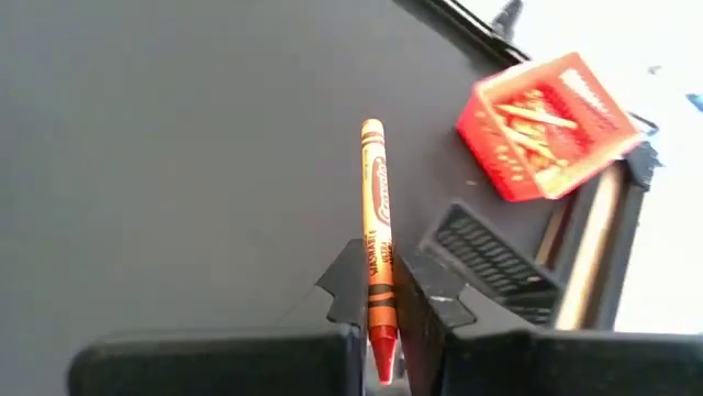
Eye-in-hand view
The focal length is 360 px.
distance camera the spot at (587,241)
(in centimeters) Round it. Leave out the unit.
35
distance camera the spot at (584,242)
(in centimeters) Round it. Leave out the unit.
35
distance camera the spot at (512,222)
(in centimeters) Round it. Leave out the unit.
34
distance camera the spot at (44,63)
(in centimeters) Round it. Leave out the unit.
27
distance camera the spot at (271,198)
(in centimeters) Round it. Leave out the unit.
29
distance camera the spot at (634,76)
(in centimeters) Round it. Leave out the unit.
47
